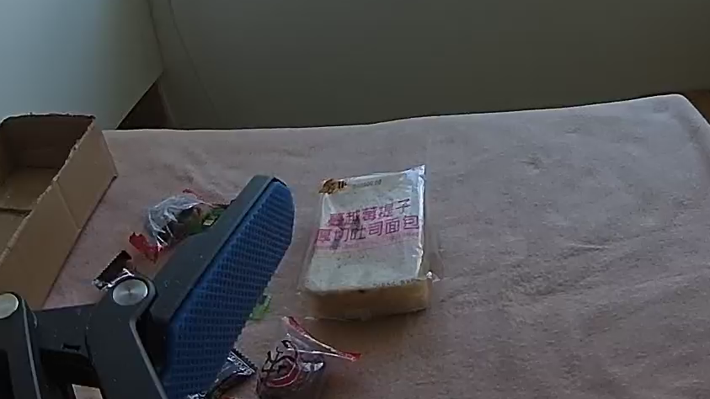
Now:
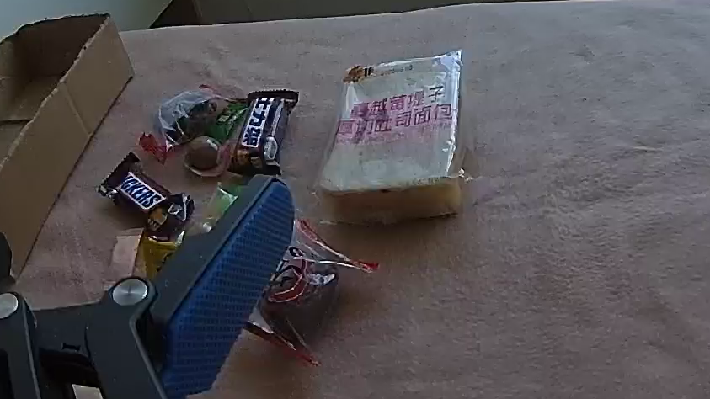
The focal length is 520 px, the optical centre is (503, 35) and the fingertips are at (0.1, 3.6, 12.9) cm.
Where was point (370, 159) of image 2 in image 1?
[347, 264]
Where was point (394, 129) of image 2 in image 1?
[368, 237]
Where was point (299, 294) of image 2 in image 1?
[293, 380]
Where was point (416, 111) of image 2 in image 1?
[386, 221]
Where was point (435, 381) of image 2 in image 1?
out of view
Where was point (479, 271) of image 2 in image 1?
[448, 357]
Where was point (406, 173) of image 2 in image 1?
[380, 276]
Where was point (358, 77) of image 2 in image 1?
[332, 189]
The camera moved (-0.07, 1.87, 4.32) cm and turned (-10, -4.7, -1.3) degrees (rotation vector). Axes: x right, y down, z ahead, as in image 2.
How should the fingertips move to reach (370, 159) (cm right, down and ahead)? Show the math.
In image 1: (347, 264)
Lens distortion: too large to triangulate
Depth ≈ 28.0 cm
Right of the camera ≈ -7.5 cm
Down from the camera ≈ 7.0 cm
From the fingertips = (right, down, depth) - fingertips = (-7.5, 7.0, 28.0) - (0.1, 3.6, 12.9) = (-7.6, 3.4, 15.1) cm
If I closed now, would that point be between the fingertips? no
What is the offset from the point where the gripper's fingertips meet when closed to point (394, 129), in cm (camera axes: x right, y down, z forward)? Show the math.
In image 1: (368, 237)
Lens distortion: too large to triangulate
Depth ≈ 29.4 cm
Right of the camera ≈ -6.3 cm
Down from the camera ≈ 5.4 cm
From the fingertips = (right, down, depth) - fingertips = (-6.3, 5.4, 29.4) - (0.1, 3.6, 12.9) = (-6.4, 1.8, 16.5) cm
If I closed now, would that point be between the fingertips? no
